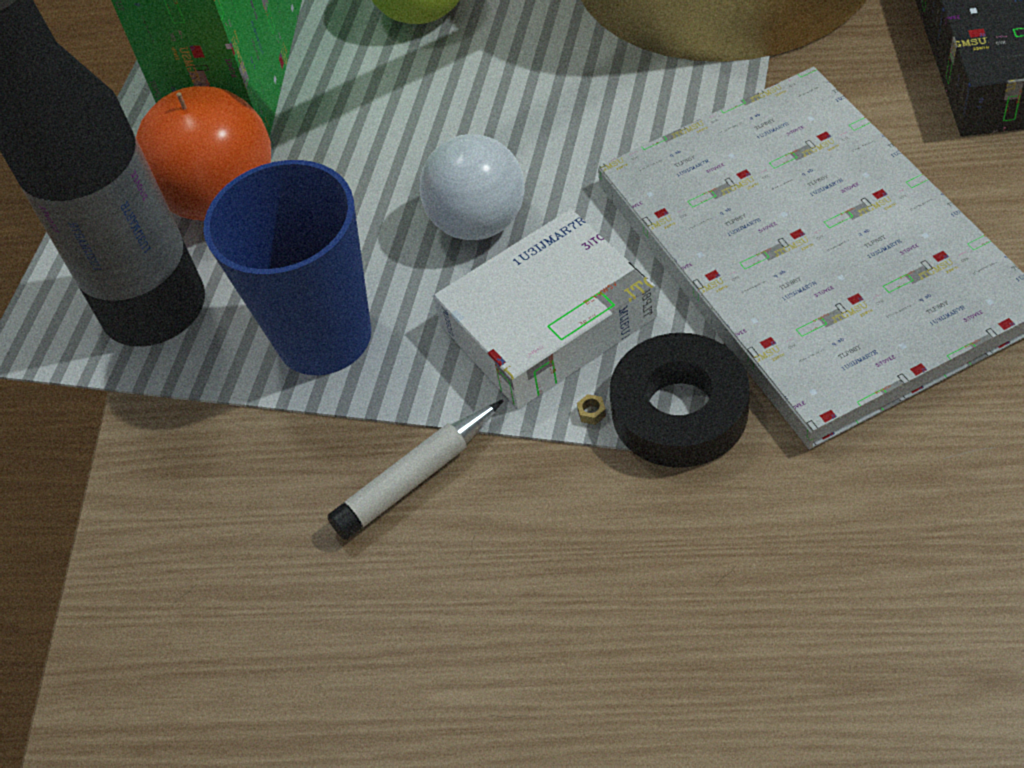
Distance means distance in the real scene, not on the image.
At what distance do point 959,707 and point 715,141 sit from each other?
1.102 ft

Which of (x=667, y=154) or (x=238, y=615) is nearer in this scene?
(x=238, y=615)

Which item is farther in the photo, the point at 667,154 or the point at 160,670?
the point at 667,154

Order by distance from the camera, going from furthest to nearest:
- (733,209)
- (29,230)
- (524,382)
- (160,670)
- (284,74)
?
(29,230) → (284,74) → (733,209) → (524,382) → (160,670)

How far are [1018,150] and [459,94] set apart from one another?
32.2 cm

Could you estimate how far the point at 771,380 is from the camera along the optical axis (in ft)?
2.233

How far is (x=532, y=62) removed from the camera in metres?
0.856

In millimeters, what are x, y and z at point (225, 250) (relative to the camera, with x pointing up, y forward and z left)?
(65, 689, 140)

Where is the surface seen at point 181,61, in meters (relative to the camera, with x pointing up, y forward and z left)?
(0.181, 0.788, 0.185)

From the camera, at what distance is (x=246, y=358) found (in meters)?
0.747

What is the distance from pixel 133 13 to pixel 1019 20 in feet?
1.590

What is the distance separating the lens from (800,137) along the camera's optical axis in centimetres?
77.1

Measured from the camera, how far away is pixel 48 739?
635 mm

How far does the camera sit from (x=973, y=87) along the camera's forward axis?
751 millimetres

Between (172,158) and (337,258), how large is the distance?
0.150 meters

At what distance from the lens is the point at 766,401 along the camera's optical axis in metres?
0.694

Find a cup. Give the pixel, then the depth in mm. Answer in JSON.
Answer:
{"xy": [288, 231], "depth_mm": 723}

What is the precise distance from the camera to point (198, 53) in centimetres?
78.2
